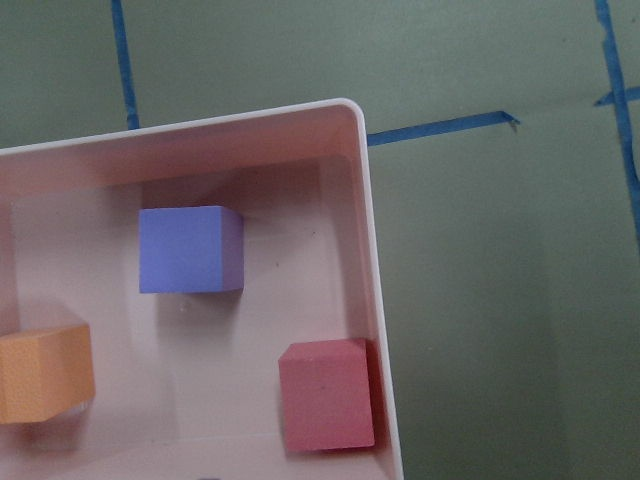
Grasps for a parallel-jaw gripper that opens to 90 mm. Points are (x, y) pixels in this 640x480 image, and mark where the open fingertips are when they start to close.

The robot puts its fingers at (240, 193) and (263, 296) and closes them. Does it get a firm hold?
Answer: No

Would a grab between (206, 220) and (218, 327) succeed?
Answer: No

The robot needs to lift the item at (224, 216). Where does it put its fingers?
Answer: [[191, 198], [210, 304]]

